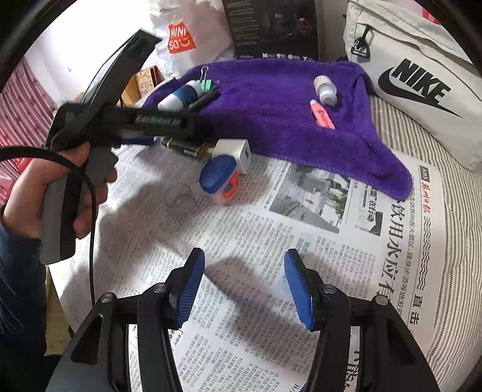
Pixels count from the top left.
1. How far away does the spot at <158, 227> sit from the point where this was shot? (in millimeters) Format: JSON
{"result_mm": 162}
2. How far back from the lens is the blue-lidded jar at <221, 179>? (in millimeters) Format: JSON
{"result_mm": 139}
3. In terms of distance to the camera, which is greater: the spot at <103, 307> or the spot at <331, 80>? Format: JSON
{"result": "spot at <331, 80>"}
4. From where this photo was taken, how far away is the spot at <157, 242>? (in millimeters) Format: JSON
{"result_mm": 152}
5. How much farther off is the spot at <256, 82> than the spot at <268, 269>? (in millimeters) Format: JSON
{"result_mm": 150}
